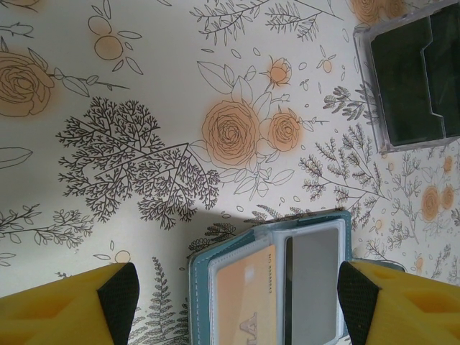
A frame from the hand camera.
vertical offset, wrist-cam image, gripper line to the tan card seen at (244, 302)
A. up by 0.058 m
B. down by 0.058 m
B
What depth would a depth sensor at the camera report for the tan card seen at (244, 302)?
A. 0.106 m
B. 0.153 m
B
How far away along the pointing direction is the card holder seen at (269, 280) from the gripper fingertips?
A. 0.056 m
B. 0.118 m
C. 0.039 m
D. 0.082 m
A
Is it an upward or downward move in the gripper's image to point at the card holder seen at (269, 280)?
A. up
B. down
B
Is the card holder seen at (269, 280) sitting left or right of the fingertips?
A. right
B. left
A
How far left/right must the TCP travel to sit in line with the tan card seen at (244, 302)?
Right by 0.005 m
